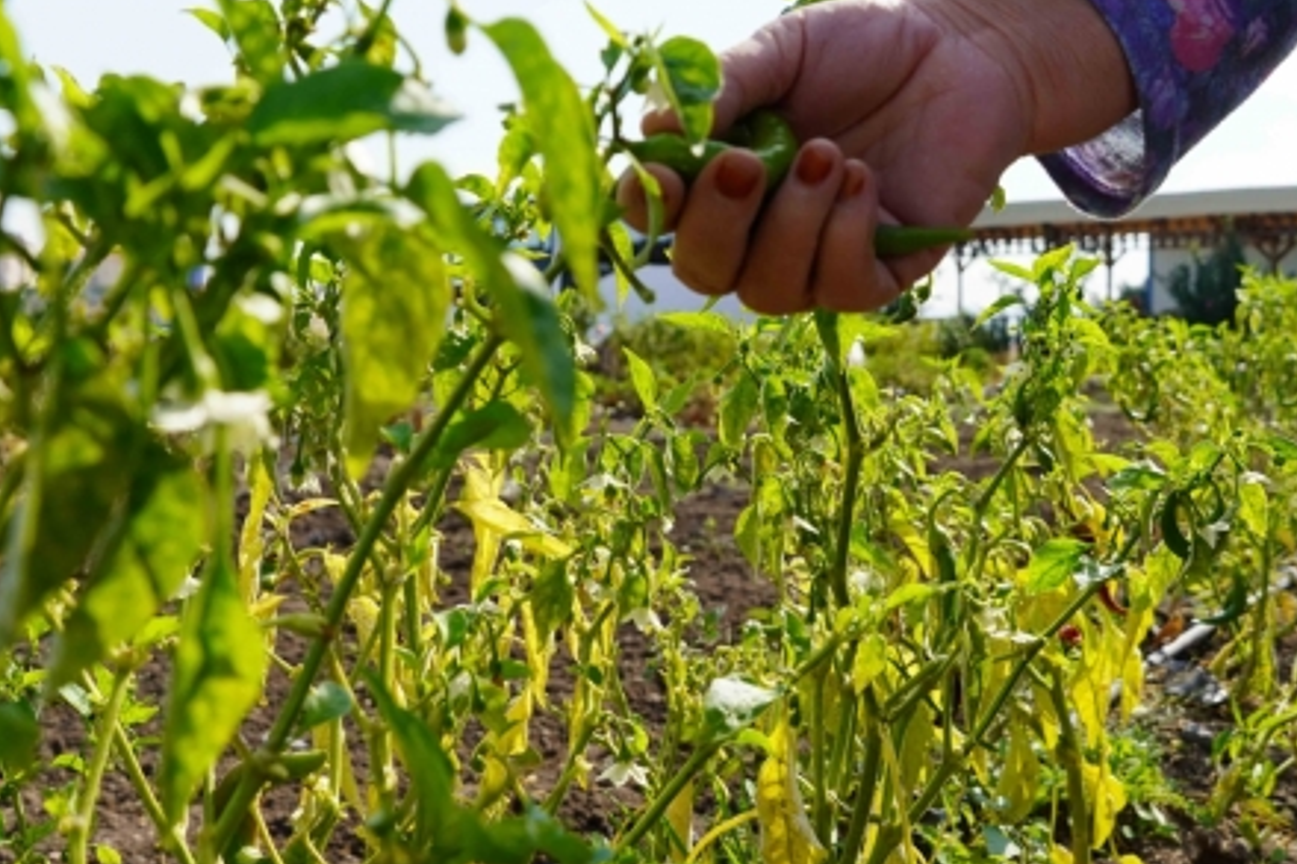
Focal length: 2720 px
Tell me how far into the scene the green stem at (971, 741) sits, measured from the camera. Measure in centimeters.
Roughly 122.5 cm

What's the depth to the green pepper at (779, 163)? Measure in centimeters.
Roughly 101.3 cm

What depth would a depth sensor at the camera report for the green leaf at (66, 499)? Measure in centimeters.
Roughly 68.7 cm

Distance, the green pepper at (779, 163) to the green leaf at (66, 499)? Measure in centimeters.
Roughly 39.3 cm

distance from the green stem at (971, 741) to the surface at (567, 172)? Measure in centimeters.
Roughly 57.4 cm

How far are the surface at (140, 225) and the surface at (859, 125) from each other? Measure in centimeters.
Roughly 50.3 cm

